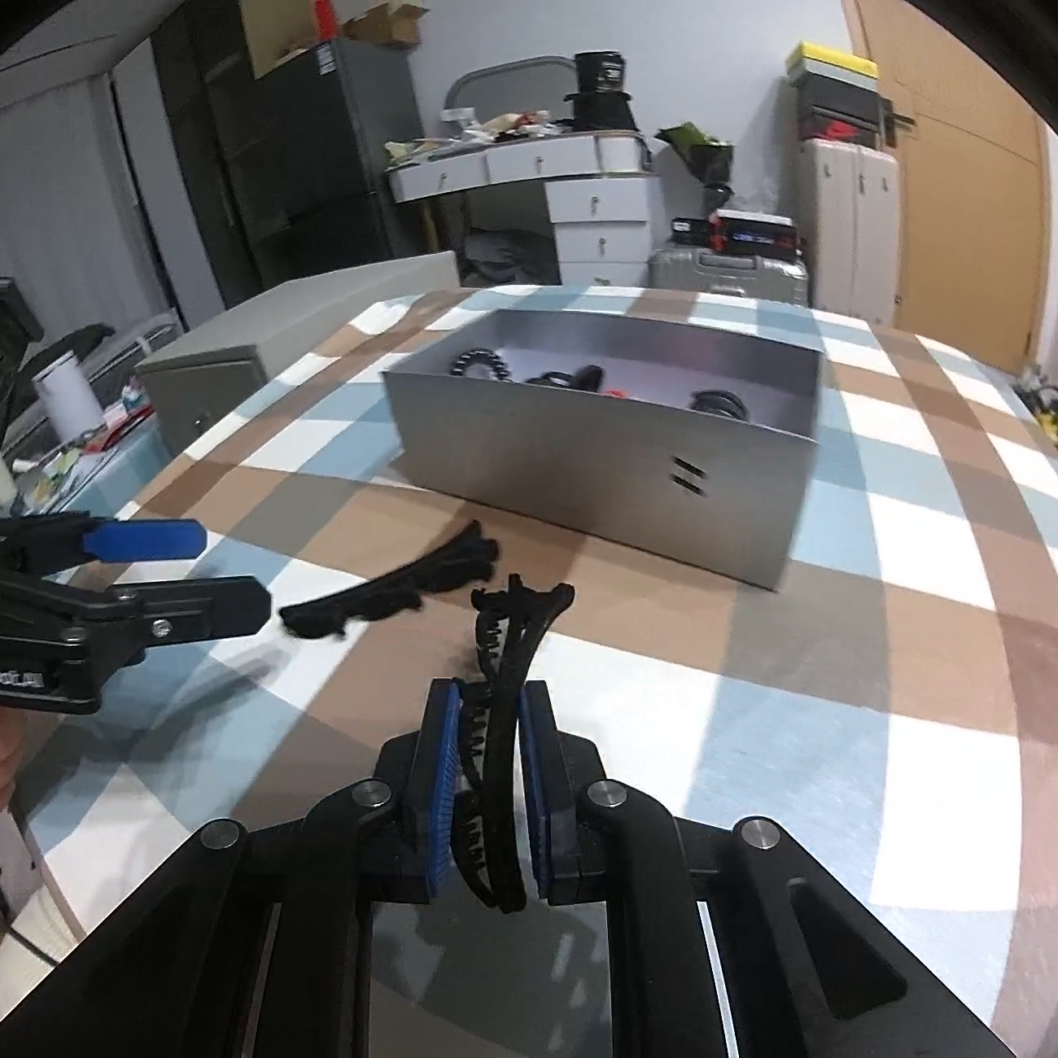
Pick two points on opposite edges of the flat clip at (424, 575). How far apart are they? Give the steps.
Actual span: about 9.0 cm
Edge pixels: (293, 636), (497, 543)
Span in pixels = sqrt((497 - 293)^2 + (636 - 543)^2) = 224 px
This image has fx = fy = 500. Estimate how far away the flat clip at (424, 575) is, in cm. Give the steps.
Distance = focal length * actual span / span in pixels = 500 * 9.0 / 224 = 20.1 cm
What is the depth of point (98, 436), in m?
0.784
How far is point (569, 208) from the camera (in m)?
1.345
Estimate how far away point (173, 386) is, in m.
0.575
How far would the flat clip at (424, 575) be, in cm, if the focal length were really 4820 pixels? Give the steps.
Distance = focal length * actual span / span in pixels = 4820 * 9.0 / 224 = 193.7 cm
